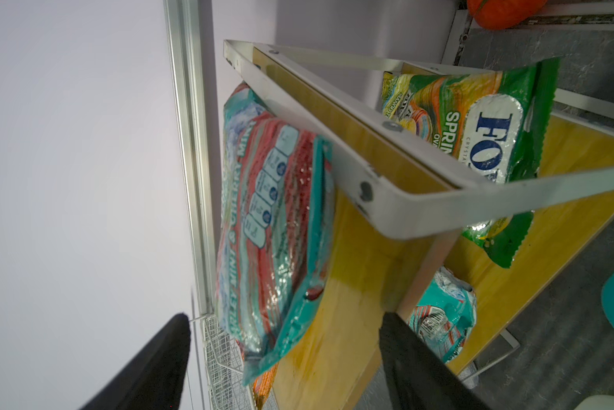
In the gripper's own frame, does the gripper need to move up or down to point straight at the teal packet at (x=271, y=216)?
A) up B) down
A) up
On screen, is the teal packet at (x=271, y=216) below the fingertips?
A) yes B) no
B) no
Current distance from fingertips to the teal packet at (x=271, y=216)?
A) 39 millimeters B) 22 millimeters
A) 39 millimeters
